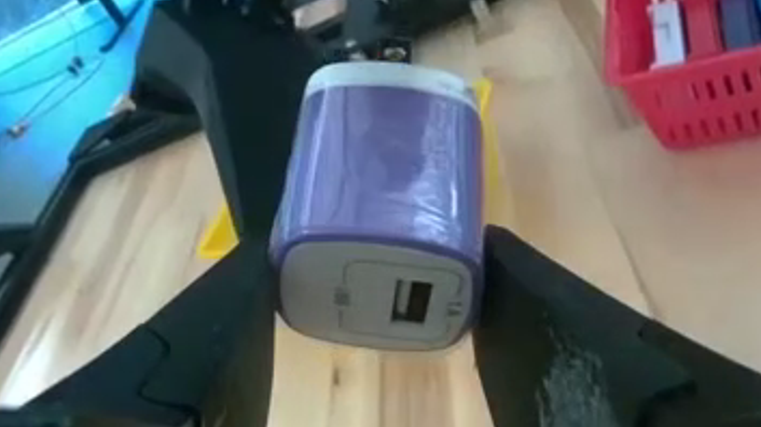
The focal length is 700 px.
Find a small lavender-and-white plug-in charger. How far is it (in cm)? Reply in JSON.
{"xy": [386, 199], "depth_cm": 9.0}
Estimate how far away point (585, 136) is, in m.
0.388
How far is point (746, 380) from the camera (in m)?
0.061
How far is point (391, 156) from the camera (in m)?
0.095
